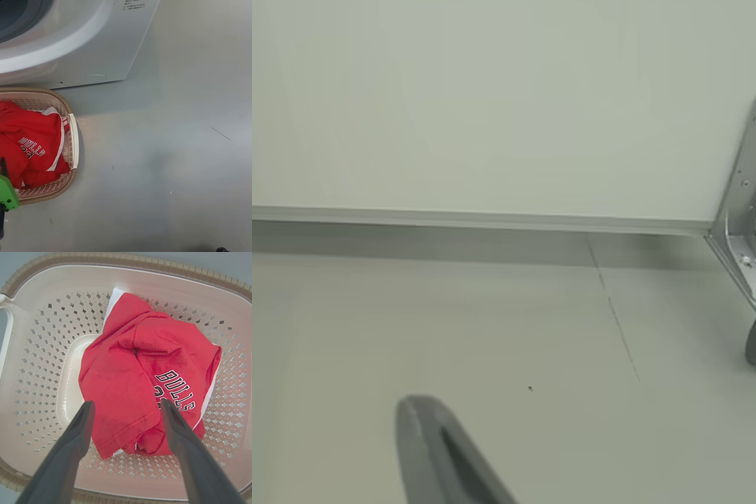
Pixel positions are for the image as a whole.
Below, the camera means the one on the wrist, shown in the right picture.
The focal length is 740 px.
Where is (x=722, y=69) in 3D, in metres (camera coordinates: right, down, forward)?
(0.196, -0.172, 0.897)

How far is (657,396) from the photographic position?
82.7cm

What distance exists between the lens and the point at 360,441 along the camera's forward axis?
70.0cm

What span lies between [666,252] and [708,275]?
64 mm

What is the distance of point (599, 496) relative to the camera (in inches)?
27.55

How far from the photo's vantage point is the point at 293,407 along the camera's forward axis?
722 millimetres

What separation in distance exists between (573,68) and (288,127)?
0.295 meters

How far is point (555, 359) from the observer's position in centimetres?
85.4

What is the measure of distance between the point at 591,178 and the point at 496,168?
0.103 meters

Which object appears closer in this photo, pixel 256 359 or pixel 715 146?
pixel 256 359

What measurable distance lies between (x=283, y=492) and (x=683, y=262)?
608 mm

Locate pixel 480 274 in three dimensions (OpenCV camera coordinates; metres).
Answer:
(-0.032, 0.025, 0.978)

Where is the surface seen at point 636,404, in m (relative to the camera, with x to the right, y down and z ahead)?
(0.125, 0.150, 0.813)

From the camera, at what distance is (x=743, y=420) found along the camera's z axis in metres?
0.819

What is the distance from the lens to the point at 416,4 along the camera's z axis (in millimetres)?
811

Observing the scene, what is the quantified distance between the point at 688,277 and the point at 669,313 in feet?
0.292

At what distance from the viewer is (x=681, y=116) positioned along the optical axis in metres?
0.913

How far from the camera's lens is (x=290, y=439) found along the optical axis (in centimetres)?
68.3

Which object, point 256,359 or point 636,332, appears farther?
point 636,332

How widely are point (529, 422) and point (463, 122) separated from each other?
0.331m
